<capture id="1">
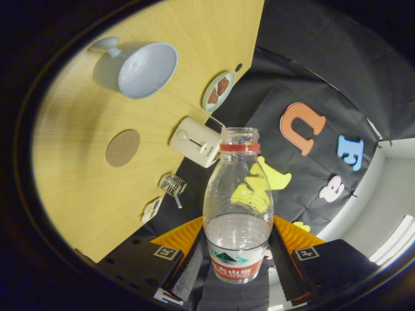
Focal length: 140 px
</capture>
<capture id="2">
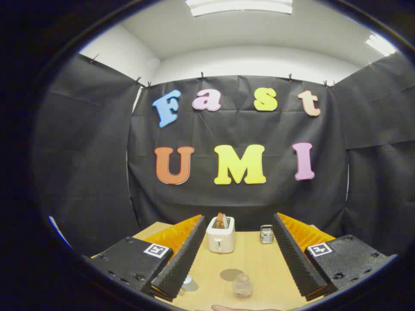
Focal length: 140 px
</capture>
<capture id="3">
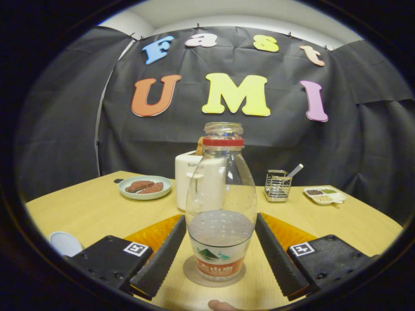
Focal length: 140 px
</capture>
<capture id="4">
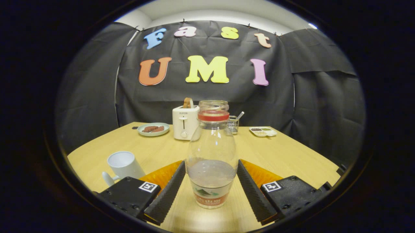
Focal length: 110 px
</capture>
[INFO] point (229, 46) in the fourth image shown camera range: 0.741 m
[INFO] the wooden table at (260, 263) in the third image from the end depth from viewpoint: 0.406 m
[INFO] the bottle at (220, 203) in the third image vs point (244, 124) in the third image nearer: the bottle at (220, 203) in the third image
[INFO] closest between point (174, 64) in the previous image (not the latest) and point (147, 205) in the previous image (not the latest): point (147, 205) in the previous image (not the latest)
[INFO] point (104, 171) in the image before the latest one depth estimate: 0.791 m
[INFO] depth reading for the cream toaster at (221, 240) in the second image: 0.522 m
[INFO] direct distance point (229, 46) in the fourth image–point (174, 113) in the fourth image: 0.880 m
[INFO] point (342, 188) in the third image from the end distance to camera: 0.682 m
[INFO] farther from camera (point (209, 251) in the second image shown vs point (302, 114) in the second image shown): point (302, 114) in the second image shown
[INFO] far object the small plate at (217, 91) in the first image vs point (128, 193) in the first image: the small plate at (217, 91) in the first image
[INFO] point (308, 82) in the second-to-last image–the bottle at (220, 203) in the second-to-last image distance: 0.929 m
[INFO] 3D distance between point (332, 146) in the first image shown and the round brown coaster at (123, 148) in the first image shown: 1.152 m
